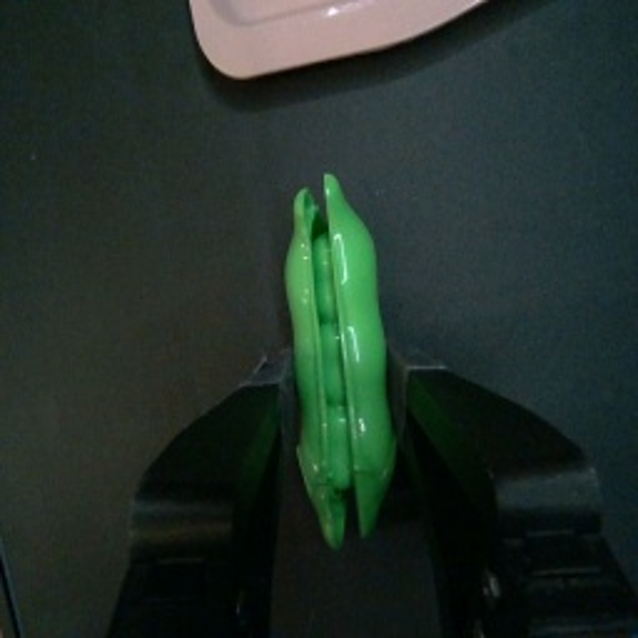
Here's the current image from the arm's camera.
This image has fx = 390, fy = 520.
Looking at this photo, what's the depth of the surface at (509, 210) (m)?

0.146 metres

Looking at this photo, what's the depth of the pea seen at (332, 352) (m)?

0.129 metres

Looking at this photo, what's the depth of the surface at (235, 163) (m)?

0.161 metres

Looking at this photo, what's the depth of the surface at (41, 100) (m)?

0.172 metres

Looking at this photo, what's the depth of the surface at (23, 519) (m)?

0.175 metres

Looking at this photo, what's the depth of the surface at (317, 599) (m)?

0.162 metres

